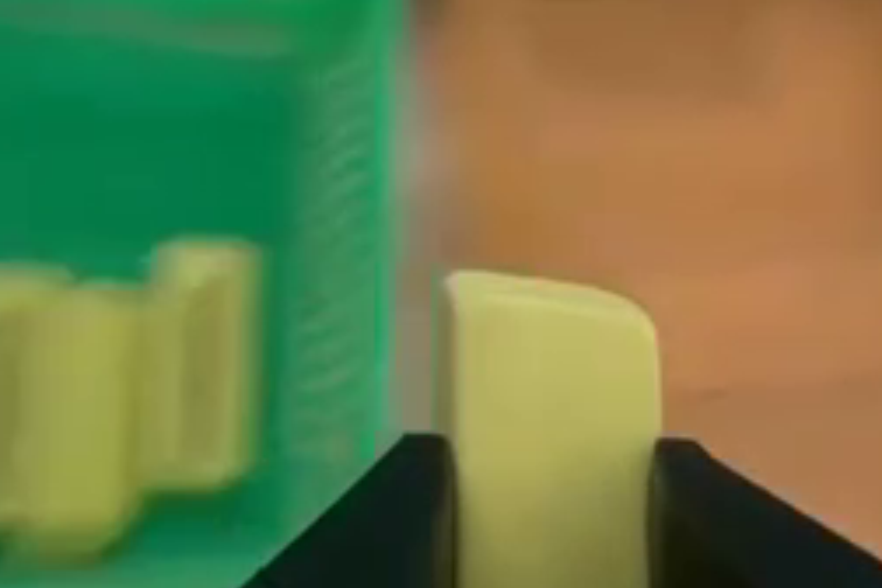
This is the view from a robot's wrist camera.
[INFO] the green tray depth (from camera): 0.284 m
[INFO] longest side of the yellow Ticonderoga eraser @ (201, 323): 0.060 m
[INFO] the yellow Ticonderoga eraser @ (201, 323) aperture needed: 0.026 m
